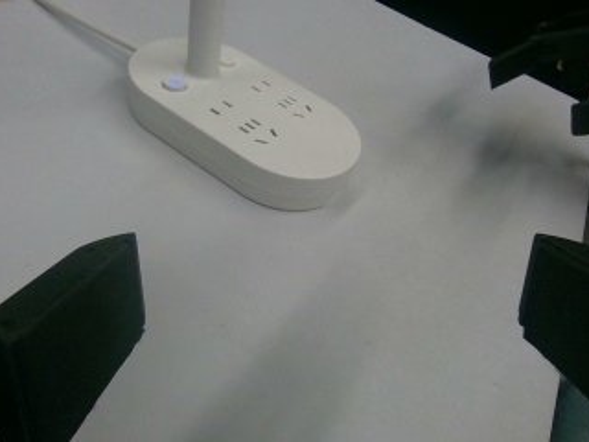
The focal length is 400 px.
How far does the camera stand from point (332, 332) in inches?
8.31

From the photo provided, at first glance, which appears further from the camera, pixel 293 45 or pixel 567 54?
pixel 293 45

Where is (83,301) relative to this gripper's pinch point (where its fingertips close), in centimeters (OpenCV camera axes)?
(-4.5, 0.6, -4.6)

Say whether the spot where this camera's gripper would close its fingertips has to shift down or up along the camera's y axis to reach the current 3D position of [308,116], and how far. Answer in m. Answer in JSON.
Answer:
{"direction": "up", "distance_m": 0.081}

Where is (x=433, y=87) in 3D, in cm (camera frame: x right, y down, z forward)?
(14.9, -14.3, 42.7)

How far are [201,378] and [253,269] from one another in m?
0.065

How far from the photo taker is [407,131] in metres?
0.357

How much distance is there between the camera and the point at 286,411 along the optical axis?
18.0cm

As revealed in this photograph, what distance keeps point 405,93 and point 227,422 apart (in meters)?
0.346

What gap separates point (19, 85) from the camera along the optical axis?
27.5cm

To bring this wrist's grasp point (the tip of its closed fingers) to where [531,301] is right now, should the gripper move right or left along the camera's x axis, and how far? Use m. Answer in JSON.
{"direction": "right", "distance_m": 0.041}

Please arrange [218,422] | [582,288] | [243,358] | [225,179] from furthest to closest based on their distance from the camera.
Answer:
[225,179] → [243,358] → [218,422] → [582,288]

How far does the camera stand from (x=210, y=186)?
25.7 centimetres

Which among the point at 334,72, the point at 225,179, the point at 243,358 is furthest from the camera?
the point at 334,72

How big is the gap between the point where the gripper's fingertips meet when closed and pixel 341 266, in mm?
131

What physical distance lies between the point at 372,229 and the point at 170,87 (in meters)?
0.163

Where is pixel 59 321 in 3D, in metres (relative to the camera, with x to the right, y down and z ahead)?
(-0.037, 0.016, 0.063)

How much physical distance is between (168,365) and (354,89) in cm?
30.1

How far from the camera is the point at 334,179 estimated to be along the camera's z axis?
25.0 cm

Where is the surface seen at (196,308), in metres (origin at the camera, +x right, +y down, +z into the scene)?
(-0.050, 0.044, 0.202)

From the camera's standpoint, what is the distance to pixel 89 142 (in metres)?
0.257

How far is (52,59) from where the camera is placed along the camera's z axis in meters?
0.302

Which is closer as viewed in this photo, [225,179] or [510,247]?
[225,179]

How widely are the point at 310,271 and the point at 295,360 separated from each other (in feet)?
0.178

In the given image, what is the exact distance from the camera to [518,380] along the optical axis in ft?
0.716
